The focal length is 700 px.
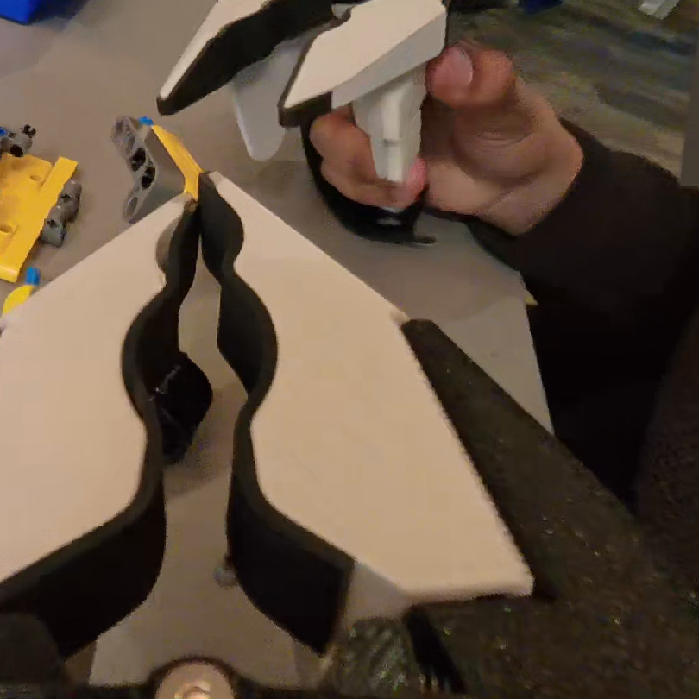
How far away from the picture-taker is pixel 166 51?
35.9cm

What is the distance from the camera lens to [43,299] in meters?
0.093

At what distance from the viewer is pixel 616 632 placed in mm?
71

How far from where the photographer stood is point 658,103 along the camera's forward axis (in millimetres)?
2812

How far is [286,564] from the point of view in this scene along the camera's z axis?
0.243 feet

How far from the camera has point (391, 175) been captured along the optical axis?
232 mm

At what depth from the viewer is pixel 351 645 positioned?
0.210 feet

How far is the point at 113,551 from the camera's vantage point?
2.68 inches

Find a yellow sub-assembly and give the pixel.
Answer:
[8,185]
